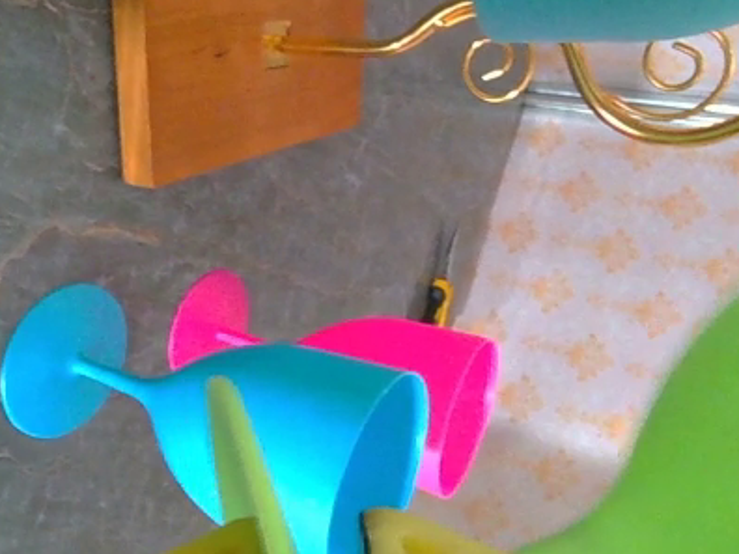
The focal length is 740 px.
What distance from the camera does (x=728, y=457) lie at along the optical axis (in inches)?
4.28

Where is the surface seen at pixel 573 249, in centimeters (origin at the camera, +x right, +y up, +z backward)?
(25.8, 3.6, -94.7)

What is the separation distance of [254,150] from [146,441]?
0.574 feet

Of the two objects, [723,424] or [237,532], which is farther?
[723,424]

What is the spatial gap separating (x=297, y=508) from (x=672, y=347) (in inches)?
28.69

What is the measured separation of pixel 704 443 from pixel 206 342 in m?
0.355

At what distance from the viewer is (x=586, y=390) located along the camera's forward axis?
87.8 centimetres

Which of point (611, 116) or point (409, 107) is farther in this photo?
point (409, 107)

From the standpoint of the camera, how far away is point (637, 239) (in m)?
0.928

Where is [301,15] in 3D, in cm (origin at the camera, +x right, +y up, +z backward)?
(-4.0, 15.1, -42.1)

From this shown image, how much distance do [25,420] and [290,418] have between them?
5.78 inches

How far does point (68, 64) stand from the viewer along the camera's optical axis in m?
0.303

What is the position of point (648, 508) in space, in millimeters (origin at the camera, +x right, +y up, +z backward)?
(41, -34, -111)

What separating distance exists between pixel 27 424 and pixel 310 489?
0.159 m

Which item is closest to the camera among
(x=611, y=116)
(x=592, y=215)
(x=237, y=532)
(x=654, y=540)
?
(x=237, y=532)

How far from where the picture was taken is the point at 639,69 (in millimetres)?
931

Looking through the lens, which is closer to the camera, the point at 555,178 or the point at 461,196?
the point at 461,196

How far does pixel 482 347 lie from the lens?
38.8 centimetres

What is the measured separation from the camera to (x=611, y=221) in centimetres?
94.7

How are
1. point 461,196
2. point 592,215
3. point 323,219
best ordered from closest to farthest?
1. point 323,219
2. point 461,196
3. point 592,215

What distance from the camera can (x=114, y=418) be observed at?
14.91 inches

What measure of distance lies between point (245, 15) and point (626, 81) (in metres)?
0.710

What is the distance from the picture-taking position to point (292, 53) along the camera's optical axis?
1.333 feet
